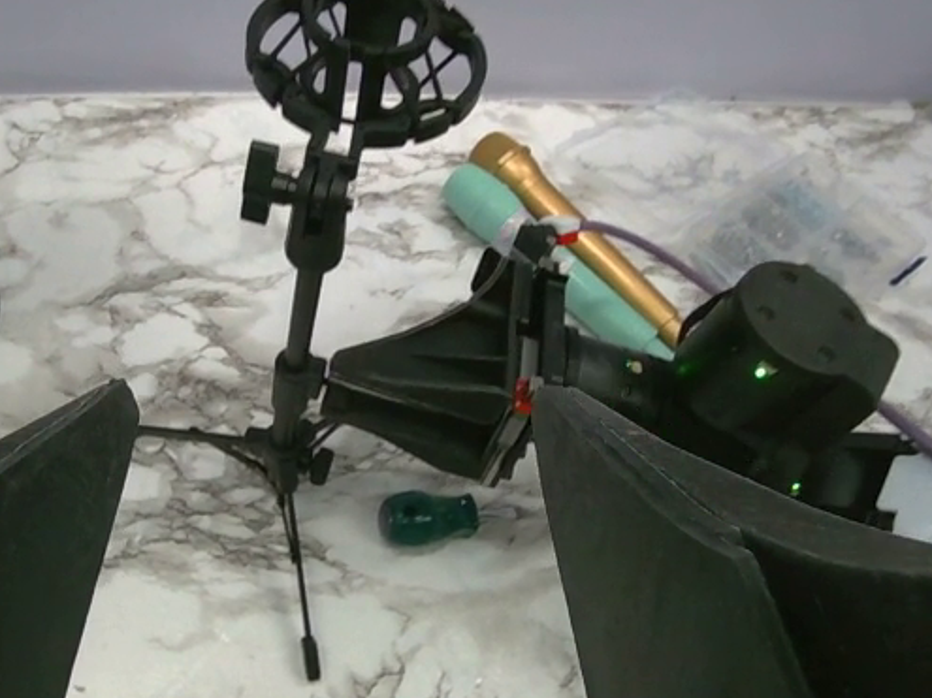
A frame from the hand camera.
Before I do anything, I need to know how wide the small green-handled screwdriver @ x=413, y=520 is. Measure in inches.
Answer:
1.1 in
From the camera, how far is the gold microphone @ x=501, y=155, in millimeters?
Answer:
608 mm
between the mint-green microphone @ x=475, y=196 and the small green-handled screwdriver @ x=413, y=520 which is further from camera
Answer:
The mint-green microphone
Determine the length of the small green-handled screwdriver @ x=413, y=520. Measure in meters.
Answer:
0.061 m
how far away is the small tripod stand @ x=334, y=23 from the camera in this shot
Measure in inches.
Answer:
11.8 in
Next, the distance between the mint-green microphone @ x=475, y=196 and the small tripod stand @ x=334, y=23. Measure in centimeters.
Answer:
30.3 cm
